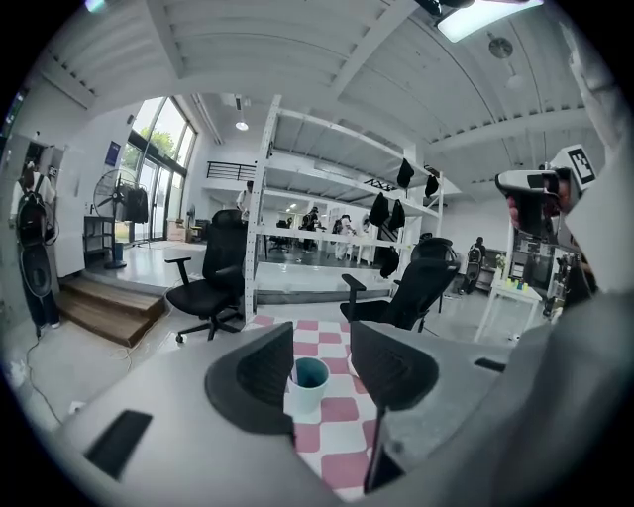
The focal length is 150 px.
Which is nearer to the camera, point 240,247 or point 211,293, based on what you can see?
point 211,293

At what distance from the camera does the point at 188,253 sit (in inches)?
104.27

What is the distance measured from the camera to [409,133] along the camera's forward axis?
1.715 metres

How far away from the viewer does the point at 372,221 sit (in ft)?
3.655

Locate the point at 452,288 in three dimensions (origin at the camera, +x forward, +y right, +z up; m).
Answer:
(2.786, 3.149, -0.889)

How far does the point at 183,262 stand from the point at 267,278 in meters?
0.756

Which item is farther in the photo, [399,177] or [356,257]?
[356,257]

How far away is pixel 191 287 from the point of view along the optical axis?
96.9cm

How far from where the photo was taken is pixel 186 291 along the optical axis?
0.892 meters

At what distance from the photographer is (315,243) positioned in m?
5.838

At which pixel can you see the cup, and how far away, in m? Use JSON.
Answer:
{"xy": [309, 383], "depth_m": 0.257}

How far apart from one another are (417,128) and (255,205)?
2.625 meters

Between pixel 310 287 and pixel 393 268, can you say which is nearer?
pixel 310 287

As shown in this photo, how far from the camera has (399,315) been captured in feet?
2.602

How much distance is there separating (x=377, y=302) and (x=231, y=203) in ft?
25.522

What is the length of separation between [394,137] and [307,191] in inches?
65.91

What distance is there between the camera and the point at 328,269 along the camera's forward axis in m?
1.551

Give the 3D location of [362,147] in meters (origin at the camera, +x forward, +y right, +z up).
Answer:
(1.105, 0.369, 0.900)
